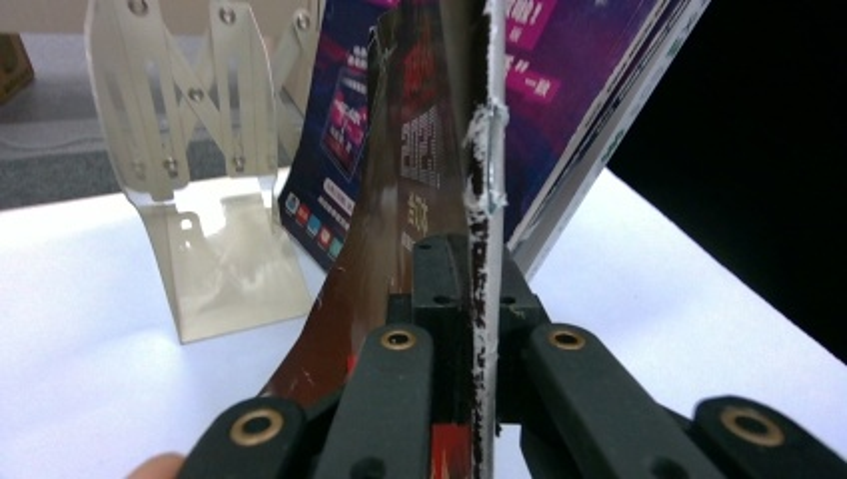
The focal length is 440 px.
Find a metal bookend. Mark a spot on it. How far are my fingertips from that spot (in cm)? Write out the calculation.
Where the fingertips would meet: at (459, 268), depth ≈ 11.4 cm
Metal bookend: at (230, 272), depth ≈ 31.4 cm
Ahead = object depth − fingertip depth = 31.4 − 11.4 = 20.0 cm
Right of the fingertips ≈ -14.9 cm
Down from the fingertips ≈ 1.6 cm
Total distance = √(ahead² + right² + down²) = √(20.0² + (-14.9)² + 1.6²) = 25.0 cm
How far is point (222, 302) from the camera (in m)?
0.295
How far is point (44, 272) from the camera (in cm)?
28.4
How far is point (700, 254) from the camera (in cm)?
45.7
